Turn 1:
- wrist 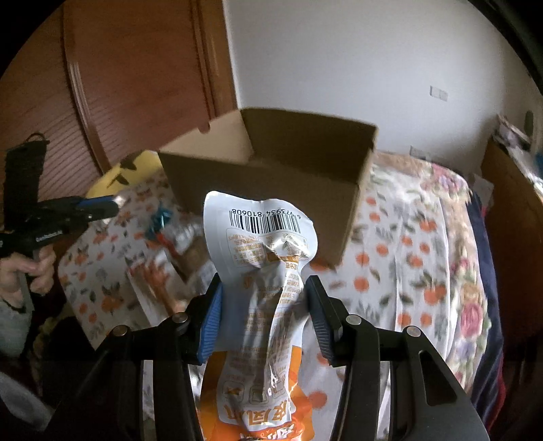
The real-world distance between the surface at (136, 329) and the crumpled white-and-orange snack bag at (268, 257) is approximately 22.8cm.
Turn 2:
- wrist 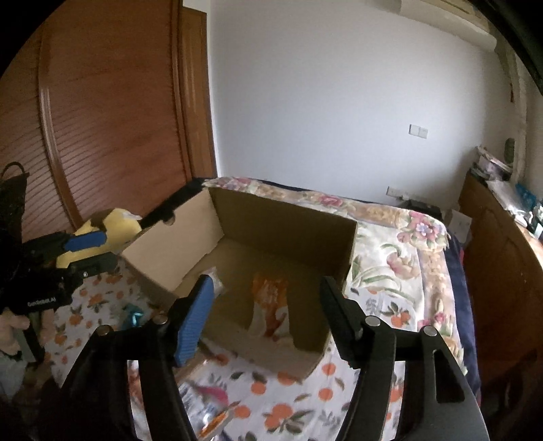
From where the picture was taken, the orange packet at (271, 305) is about 33.3cm away.
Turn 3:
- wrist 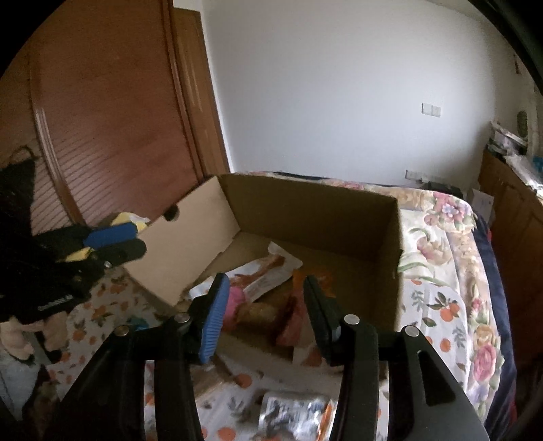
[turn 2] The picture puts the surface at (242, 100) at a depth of 174.1cm.
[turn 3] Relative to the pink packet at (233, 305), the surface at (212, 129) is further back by 156.8cm.
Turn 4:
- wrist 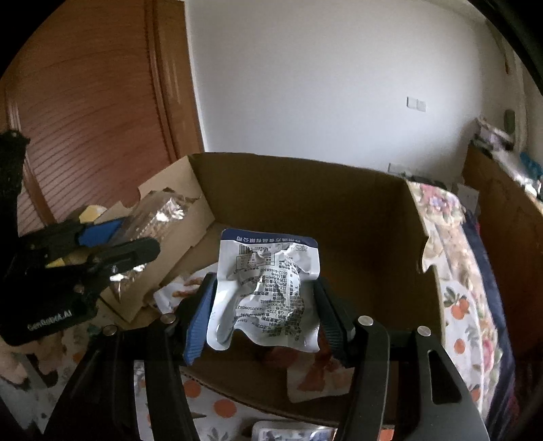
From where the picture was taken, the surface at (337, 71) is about 122.4cm away.
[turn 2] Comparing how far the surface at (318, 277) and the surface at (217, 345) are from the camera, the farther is the surface at (318, 277).
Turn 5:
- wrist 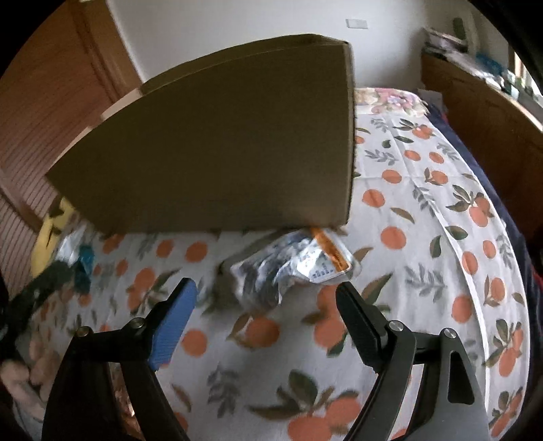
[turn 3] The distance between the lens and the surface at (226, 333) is 25.2cm.
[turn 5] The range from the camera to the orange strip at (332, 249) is 14.2cm.
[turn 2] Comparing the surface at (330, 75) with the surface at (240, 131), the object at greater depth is the surface at (240, 131).
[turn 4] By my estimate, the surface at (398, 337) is 6.3cm from the camera.
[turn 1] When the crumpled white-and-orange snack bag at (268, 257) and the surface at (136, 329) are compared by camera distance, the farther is the surface at (136, 329).
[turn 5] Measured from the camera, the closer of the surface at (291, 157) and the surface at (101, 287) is the surface at (291, 157).
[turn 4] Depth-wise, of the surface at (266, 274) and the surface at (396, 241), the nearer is the surface at (266, 274).
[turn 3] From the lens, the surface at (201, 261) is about 34.4cm away.
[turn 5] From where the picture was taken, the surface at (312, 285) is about 13.2cm away.
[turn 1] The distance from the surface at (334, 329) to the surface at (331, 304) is 1.7cm.
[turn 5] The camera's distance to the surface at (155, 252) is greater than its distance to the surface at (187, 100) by 10.1cm.
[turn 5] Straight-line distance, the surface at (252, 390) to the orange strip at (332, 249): 10.9cm.
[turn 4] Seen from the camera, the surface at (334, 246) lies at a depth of 28.9cm.
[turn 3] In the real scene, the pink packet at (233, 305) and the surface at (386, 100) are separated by 176.6cm, point to point.
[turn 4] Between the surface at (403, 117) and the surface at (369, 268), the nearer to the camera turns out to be the surface at (369, 268).
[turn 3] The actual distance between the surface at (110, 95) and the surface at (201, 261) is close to 78.3cm.
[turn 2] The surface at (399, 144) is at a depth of 140.9cm.
